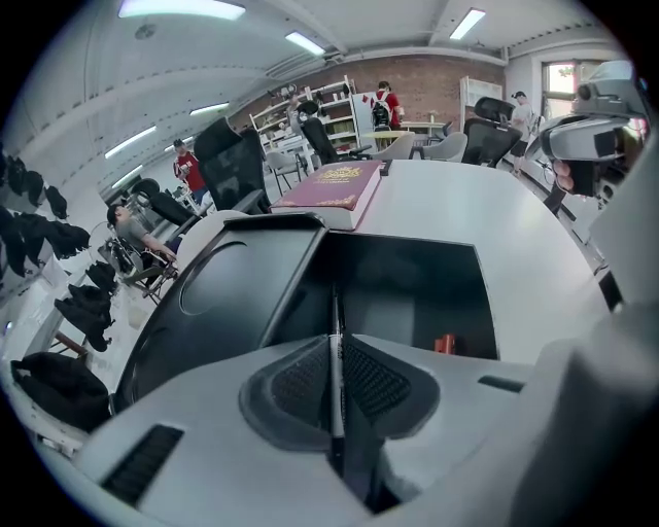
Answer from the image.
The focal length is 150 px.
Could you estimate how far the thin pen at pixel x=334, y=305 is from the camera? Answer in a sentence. The thin pen at pixel x=334, y=305 sits 133 millimetres from the camera.
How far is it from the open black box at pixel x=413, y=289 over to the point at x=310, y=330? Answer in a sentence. The open black box at pixel x=413, y=289 and the point at x=310, y=330 are 99 millimetres apart.
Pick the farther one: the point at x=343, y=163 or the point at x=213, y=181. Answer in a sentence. Between the point at x=343, y=163 and the point at x=213, y=181, the greater distance from the camera belongs to the point at x=213, y=181.
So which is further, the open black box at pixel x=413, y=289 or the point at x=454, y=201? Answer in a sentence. When the open black box at pixel x=413, y=289 and the point at x=454, y=201 are compared by camera distance, the farther is the point at x=454, y=201.
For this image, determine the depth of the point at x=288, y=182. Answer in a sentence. From the lens, the point at x=288, y=182 is about 2888 millimetres away.
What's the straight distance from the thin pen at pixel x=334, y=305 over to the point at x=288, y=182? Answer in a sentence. The real-world distance between the thin pen at pixel x=334, y=305 and the point at x=288, y=182 is approximately 3313 millimetres.
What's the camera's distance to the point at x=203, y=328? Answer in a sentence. The point at x=203, y=328 lies at roughly 82 millimetres from the camera.
